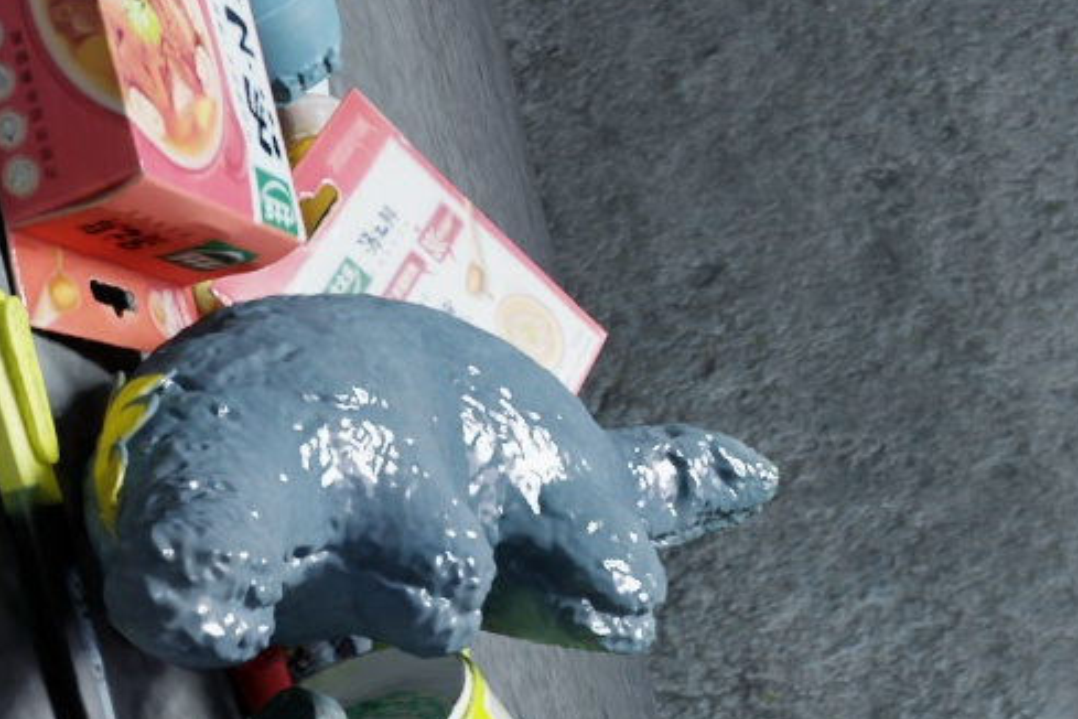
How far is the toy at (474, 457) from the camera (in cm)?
55.6
